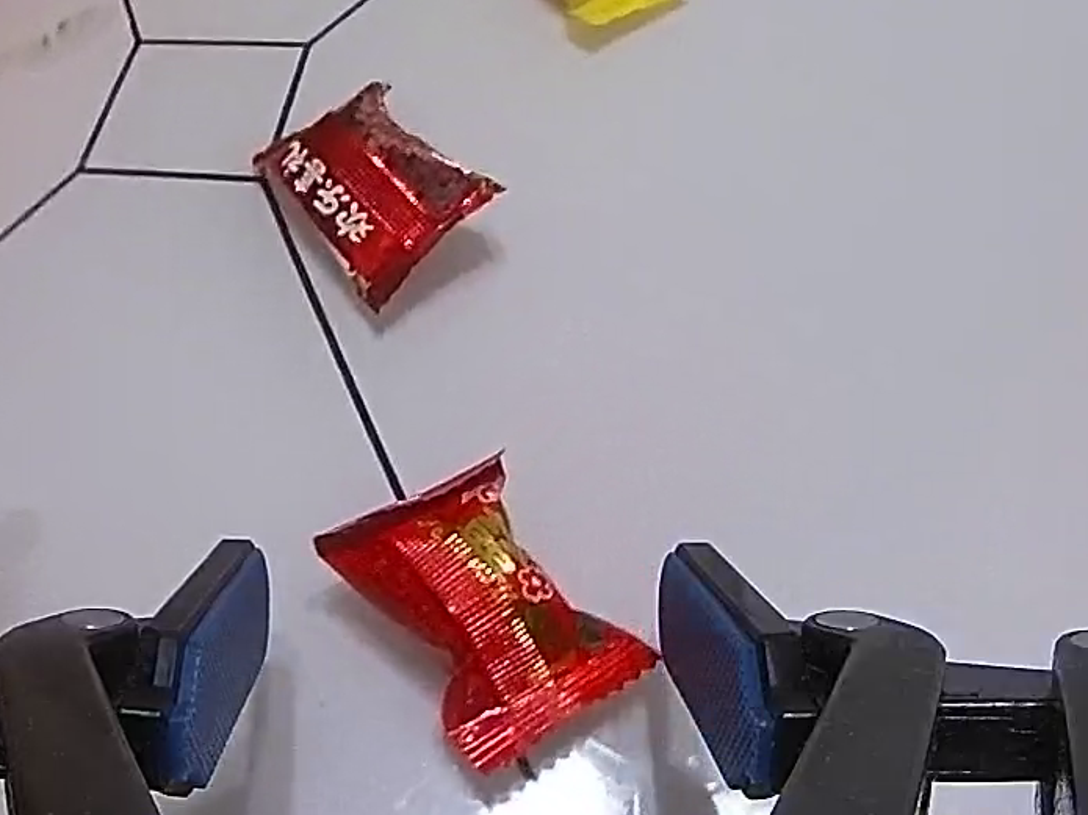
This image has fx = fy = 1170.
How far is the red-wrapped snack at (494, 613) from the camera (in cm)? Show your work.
Real size ≈ 4.2 cm
Opposite edges: (413, 497), (567, 719)
Size in pixels = √((567 − 413)² + (719 − 497)²) = 270 px
Depth = focal length × real size ÷ size in pixels = 1170 × 4.2 ÷ 270 = 18.2 cm
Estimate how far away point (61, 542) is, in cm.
20.1
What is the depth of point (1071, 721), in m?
0.073
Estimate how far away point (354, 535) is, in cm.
17.9
